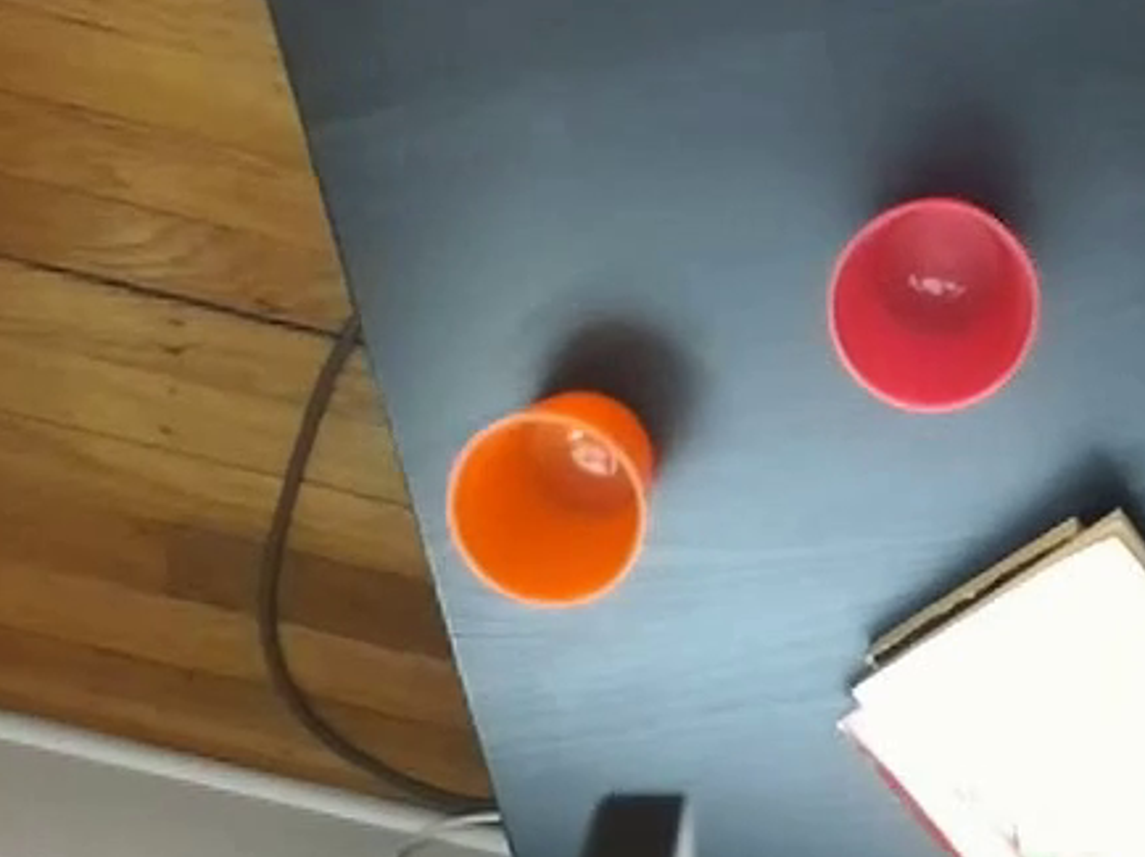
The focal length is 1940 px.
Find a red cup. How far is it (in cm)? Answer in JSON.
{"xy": [937, 275], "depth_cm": 78.2}
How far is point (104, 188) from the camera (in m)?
1.254
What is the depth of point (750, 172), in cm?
77.3
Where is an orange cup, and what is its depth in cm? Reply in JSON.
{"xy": [550, 473], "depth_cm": 81.8}
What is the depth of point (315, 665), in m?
1.357
